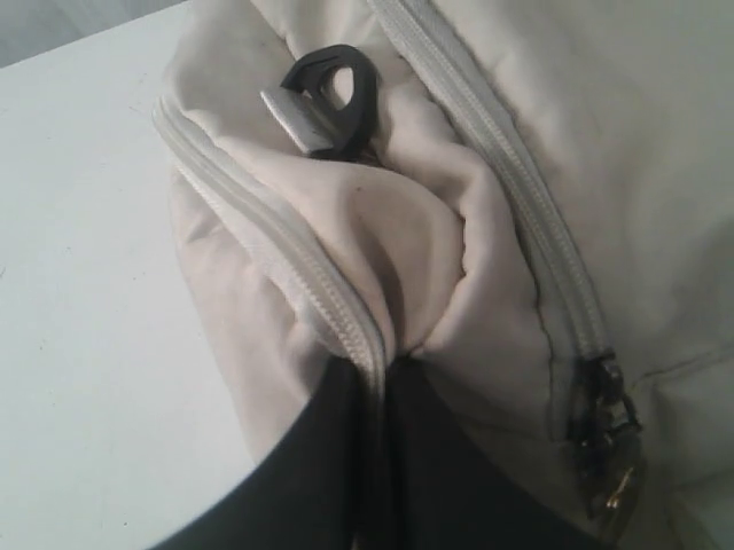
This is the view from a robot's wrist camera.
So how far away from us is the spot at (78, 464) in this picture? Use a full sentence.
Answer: The spot at (78, 464) sits 304 millimetres from the camera.
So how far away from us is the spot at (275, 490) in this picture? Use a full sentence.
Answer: The spot at (275, 490) sits 71 millimetres from the camera.
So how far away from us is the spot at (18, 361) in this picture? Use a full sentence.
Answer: The spot at (18, 361) sits 358 millimetres from the camera.
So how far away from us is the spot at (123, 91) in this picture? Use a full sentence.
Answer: The spot at (123, 91) sits 521 millimetres from the camera.
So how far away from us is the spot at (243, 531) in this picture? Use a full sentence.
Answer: The spot at (243, 531) sits 62 millimetres from the camera.
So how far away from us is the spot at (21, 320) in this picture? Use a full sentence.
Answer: The spot at (21, 320) sits 379 millimetres from the camera.
